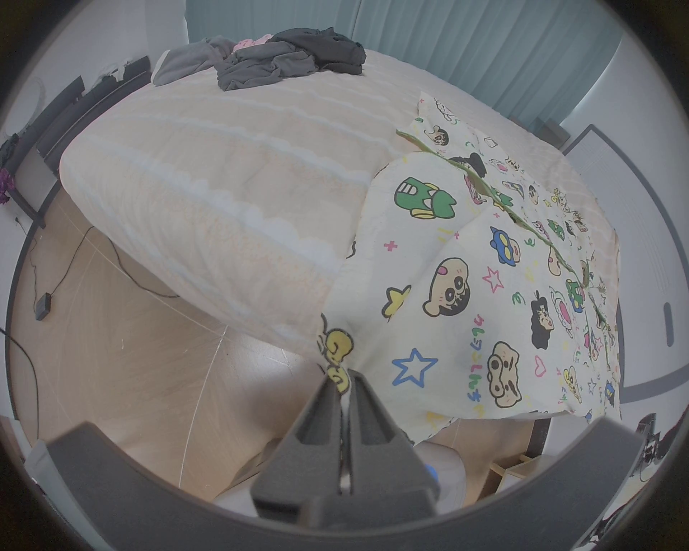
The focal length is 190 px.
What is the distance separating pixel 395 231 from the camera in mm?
113

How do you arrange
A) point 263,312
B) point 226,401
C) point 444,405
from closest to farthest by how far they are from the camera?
point 444,405 < point 263,312 < point 226,401

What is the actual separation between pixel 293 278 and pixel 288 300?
1.7cm

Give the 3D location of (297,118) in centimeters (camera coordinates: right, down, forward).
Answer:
(-5.4, -18.2, 17.3)

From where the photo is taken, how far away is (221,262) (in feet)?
0.397

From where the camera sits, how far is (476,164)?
17.9cm

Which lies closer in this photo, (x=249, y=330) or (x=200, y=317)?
(x=249, y=330)

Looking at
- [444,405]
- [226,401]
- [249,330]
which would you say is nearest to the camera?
[444,405]

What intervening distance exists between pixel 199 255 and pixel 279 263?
0.230ft

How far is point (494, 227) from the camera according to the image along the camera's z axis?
0.148m

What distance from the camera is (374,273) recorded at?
104 mm

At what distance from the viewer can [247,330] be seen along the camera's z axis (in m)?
0.174

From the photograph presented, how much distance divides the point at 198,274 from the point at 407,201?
0.574 feet

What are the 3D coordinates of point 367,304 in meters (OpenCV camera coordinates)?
(0.013, 0.015, 0.100)

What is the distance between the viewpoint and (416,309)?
10.8cm

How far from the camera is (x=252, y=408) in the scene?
1.358 feet

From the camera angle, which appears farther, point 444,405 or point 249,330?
point 249,330

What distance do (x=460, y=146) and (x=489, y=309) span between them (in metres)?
0.216

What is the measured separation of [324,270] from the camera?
0.118 meters

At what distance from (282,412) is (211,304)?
0.442 meters

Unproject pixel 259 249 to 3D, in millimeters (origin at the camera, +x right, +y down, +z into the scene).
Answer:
(-56, -18, 117)

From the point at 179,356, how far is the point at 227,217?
574 mm

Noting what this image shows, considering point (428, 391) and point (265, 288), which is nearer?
point (428, 391)
